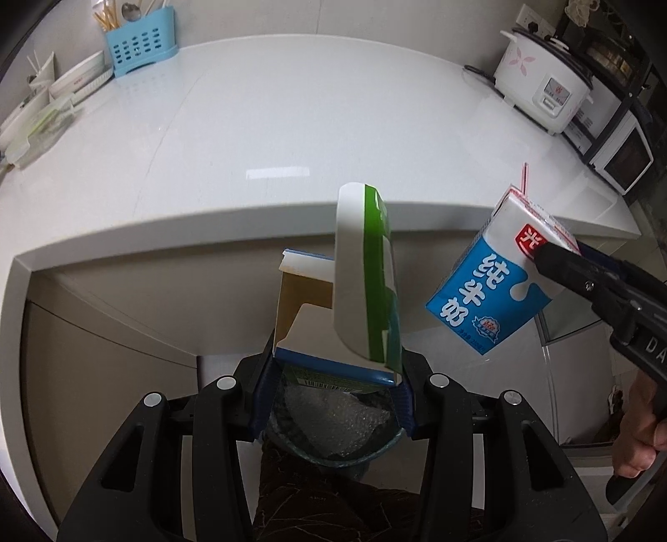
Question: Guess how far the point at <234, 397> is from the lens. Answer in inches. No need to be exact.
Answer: Approx. 3in.

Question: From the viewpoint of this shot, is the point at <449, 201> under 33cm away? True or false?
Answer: True.

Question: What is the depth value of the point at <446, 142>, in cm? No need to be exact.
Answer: Approx. 23cm.

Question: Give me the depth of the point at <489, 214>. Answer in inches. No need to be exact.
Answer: Approx. 8in.

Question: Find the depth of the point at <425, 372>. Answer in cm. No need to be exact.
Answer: Approx. 8cm.

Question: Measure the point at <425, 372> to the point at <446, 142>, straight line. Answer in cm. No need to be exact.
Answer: Approx. 24cm.

